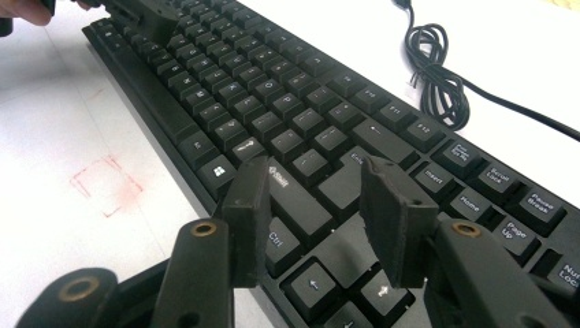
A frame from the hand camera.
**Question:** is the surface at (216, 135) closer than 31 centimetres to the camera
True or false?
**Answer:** true

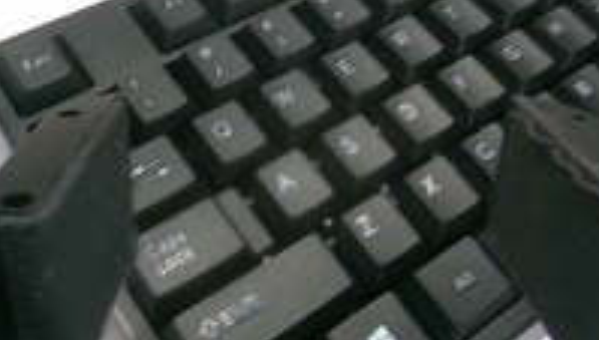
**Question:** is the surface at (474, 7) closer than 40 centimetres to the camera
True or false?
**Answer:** true

